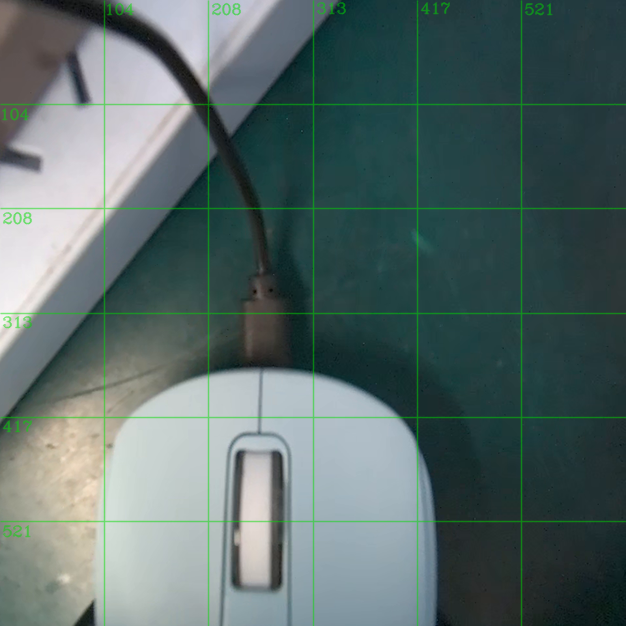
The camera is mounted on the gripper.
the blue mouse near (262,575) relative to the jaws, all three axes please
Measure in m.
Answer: 0.001 meters to the right, 0.030 meters up and 0.014 meters back
